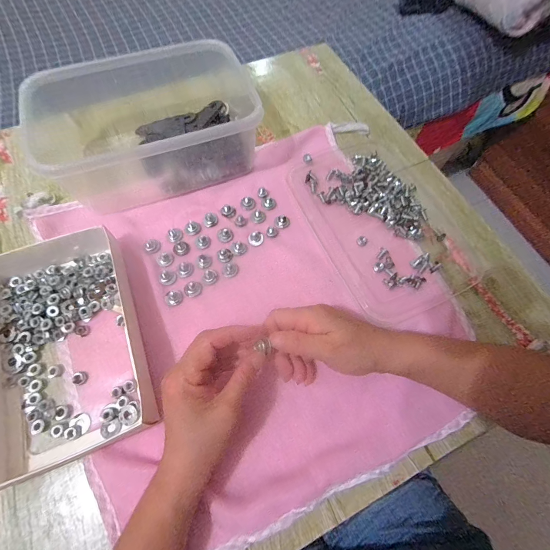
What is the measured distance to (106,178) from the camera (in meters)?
0.375

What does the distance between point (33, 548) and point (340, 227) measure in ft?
1.346

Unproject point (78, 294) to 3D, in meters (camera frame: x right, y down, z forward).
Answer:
(-0.210, 0.021, 0.316)

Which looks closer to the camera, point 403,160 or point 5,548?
point 5,548

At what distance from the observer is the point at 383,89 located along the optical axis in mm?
692

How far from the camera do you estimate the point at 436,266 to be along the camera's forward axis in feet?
1.109

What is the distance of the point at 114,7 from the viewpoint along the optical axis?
77.8cm

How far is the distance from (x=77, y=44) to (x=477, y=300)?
37.94 inches

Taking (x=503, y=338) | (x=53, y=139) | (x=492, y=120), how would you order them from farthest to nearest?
1. (x=492, y=120)
2. (x=53, y=139)
3. (x=503, y=338)

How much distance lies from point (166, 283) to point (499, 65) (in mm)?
1050

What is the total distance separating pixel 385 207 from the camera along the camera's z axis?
0.362 meters

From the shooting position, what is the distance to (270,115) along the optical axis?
446 millimetres

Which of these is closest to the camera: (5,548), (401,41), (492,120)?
(5,548)

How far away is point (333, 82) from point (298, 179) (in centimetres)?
22.7

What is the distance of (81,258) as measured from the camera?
334 mm

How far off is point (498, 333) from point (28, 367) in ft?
1.598

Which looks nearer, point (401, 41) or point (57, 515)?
point (57, 515)

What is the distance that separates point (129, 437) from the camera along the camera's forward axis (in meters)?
0.267

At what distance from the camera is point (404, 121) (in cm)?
77.1

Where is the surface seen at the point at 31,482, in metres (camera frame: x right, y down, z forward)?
(-0.210, 0.179, 0.254)

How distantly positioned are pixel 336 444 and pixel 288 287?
0.522 ft

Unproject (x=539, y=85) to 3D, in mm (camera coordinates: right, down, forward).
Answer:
(929, -664, 1032)
